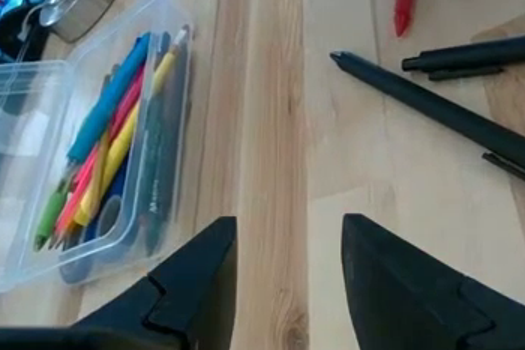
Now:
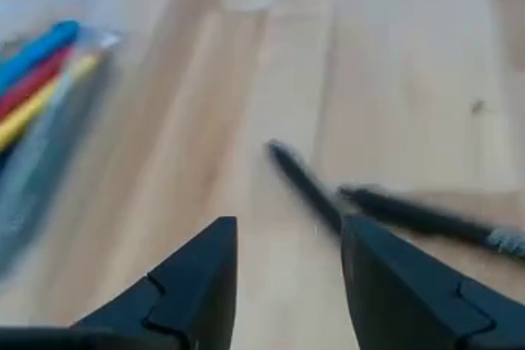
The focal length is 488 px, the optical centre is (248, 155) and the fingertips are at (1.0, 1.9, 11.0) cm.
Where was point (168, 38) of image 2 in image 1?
[226, 10]
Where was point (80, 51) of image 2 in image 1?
[158, 53]
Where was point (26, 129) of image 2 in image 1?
[139, 132]
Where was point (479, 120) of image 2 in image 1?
out of view
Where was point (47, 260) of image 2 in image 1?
[184, 224]
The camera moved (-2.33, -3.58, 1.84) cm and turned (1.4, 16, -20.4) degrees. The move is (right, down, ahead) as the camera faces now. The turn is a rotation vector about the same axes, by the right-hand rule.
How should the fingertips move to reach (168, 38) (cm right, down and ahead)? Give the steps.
Match in image 1: (226, 10)
Lens distortion: small
Corrected for the turn = (226, 10) rotated by (-1.4, -16, 20.4) degrees = (141, -6)
Disparity in y = -6 - 38 = -44 px
Pixels from centre = -6 - 155 = -161 px
Depth = (focal length · move down - pixels from centre · move ahead) / disparity = (488 · (-3.58) - (-161) · 1.84) / (-44) = (-1747.04 - (-296.24)) / (-44) = -1450.8 / (-44) = 33.0 cm
Right of the camera = (x - centre x) · depth / focal length = (168 - 248) · 33.0 / 488 = -5.4 cm
Down from the camera = (y - centre y) · depth / focal length = (38 - 155) · 33.0 / 488 = -7.9 cm
Offset = (right, down, depth) - fingertips = (-5.4, -7.9, 33.0) - (1.0, 1.9, 11.0) = (-6.4, -9.8, 22.0) cm
Would closing now pinch that exact spot? no
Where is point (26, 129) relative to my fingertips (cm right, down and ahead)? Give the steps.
Match in image 1: (139, 132)
Lens distortion: small
Corrected for the turn = (139, 132) rotated by (-1.4, -16, 20.4) degrees = (1, 76)
Disparity in y = 76 - 129 = -53 px
Pixels from centre = 76 - 155 = -79 px
Depth = (focal length · move down - pixels from centre · move ahead) / disparity = (488 · (-3.58) - (-79) · 1.84) / (-53) = (-1747.04 - (-145.36)) / (-53) = -1601.68 / (-53) = 30.2 cm
Right of the camera ≈ -13.9 cm
Down from the camera ≈ -1.6 cm
Offset = (right, down, depth) - fingertips = (-13.9, -1.6, 30.2) - (1.0, 1.9, 11.0) = (-14.9, -3.5, 19.2) cm
Would closing now pinch that exact spot? no
